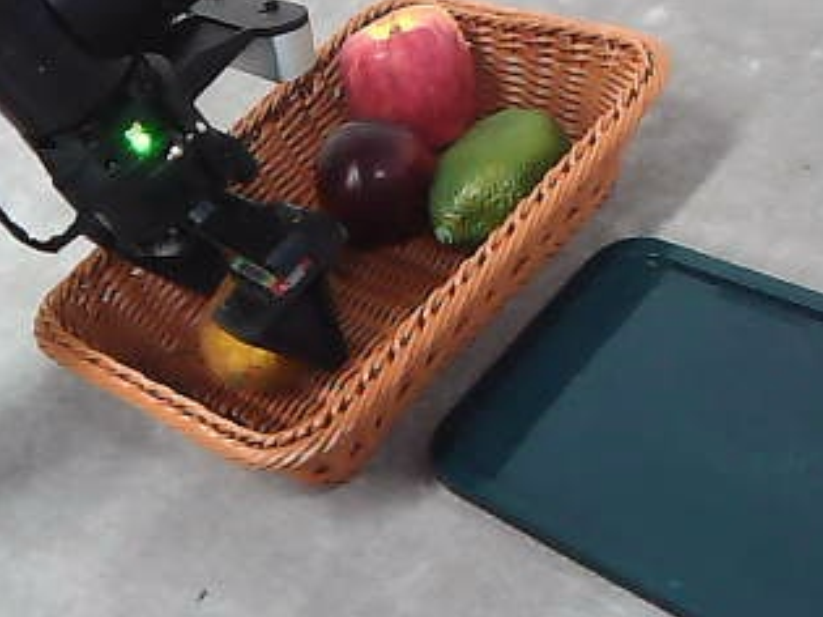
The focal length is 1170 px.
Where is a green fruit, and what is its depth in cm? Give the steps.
Position in the image: (495, 173)
Edges: (431, 229), (548, 113)
Apparent span = √((548 - 431)² + (229 - 113)²) = 165 px
Physical span ≈ 7.7 cm
Distance = focal length × physical span / apparent span = 1170 × 7.7 / 165 = 54.6 cm
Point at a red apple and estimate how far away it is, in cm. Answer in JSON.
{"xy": [408, 69], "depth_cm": 59.1}
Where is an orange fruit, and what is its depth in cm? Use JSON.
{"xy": [241, 362], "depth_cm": 53.9}
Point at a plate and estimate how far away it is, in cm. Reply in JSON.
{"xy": [821, 464], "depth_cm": 45.8}
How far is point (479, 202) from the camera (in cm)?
54.3
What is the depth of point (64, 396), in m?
0.613
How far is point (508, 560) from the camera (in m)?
0.474
